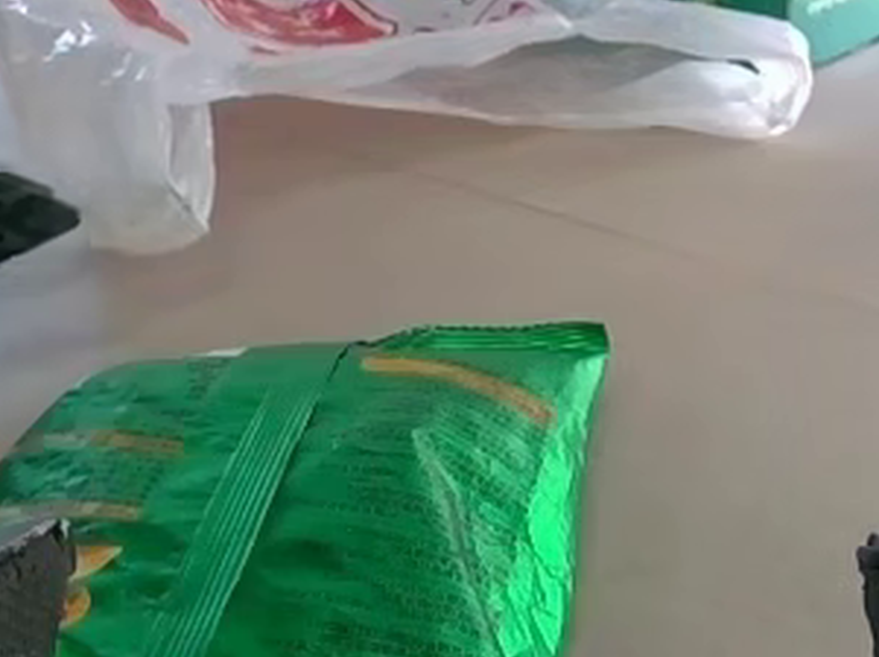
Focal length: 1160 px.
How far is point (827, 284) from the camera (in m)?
0.351
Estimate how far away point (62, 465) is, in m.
0.240
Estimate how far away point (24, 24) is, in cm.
43.0
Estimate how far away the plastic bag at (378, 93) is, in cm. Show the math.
True size ≈ 31.9 cm
Endpoints: (2, 76), (799, 114)
Apparent size = sqrt((799 - 2)^2 + (114 - 76)^2) = 798 px
Distance from the camera = focal length * true size / apparent size = 1160 * 31.9 / 798 = 46.4 cm
